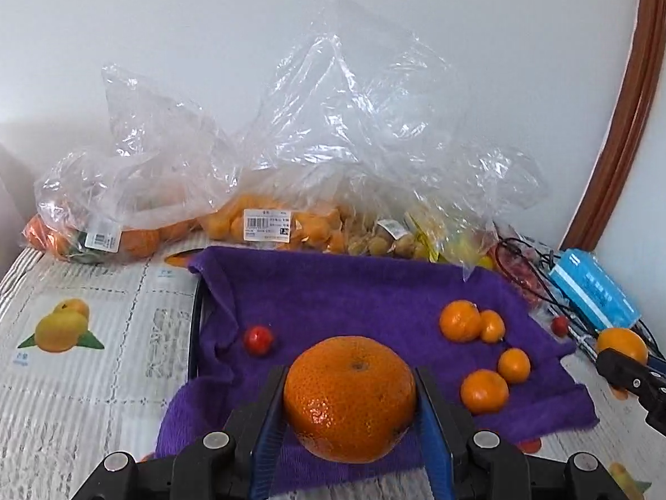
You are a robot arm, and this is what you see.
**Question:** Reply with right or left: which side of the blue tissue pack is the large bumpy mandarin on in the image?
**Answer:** left

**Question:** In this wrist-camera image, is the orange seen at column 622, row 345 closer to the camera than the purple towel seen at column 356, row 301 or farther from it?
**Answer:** closer

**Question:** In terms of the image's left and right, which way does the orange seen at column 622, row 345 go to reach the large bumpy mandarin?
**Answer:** left

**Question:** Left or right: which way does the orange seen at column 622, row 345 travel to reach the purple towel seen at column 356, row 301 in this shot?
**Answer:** left

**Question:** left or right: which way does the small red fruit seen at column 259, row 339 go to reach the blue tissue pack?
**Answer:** right

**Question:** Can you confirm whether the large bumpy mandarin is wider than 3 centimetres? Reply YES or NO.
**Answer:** YES

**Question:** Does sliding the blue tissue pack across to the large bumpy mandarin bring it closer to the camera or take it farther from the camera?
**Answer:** closer

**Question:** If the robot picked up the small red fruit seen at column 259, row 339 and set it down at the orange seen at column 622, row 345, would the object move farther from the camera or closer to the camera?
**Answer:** closer

